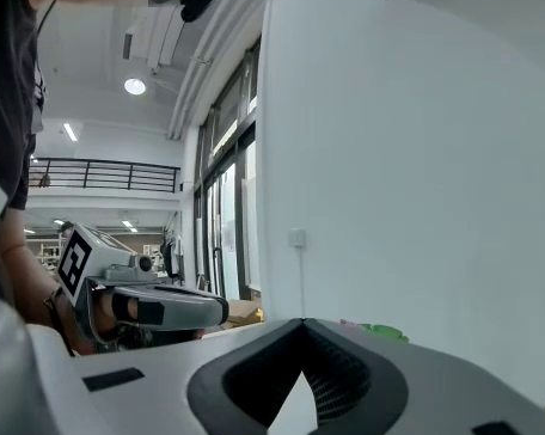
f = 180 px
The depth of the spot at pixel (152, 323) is 0.4 feet.
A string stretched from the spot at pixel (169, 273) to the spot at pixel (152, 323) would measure 15.4 feet.
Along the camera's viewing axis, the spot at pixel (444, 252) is 1.2 feet out.
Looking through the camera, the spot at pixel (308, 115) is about 3.0 feet away.
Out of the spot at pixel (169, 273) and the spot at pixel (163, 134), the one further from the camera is the spot at pixel (163, 134).
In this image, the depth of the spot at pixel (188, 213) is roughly 14.9 feet.
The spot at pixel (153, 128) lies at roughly 16.8 feet from the camera.
